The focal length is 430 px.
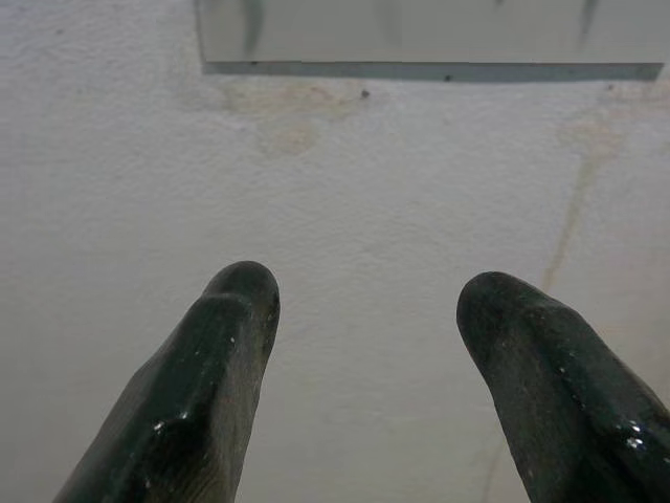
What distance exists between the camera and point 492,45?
0.855 feet

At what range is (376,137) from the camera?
283 millimetres

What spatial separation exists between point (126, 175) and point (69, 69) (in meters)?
0.065

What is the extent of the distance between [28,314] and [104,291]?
0.192ft

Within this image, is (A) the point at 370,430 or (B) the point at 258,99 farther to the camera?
(A) the point at 370,430

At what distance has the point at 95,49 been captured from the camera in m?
0.230

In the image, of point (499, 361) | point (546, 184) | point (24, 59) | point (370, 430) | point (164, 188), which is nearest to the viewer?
point (499, 361)

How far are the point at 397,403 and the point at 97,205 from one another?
32.8 cm

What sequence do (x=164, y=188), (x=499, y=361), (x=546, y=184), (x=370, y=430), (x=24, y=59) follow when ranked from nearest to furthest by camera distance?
(x=499, y=361), (x=24, y=59), (x=164, y=188), (x=546, y=184), (x=370, y=430)

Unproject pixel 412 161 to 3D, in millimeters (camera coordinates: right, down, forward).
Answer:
(51, -64, 298)

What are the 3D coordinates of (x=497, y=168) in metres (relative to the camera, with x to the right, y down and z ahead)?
(0.115, -0.062, 0.312)

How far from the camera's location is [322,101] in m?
0.265

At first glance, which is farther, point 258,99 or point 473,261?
point 473,261

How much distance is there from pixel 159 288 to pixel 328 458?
0.905ft

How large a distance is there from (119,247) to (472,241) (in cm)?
26.5

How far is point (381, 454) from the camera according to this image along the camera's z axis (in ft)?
1.578

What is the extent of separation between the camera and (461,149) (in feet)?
0.981

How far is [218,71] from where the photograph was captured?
24.5 cm

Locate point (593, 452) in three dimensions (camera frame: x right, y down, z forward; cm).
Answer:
(3.4, 2.7, 5.8)

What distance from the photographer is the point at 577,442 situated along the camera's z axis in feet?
0.200

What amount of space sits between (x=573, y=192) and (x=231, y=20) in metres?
0.276

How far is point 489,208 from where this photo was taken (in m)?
0.330

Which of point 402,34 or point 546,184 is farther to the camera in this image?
point 546,184
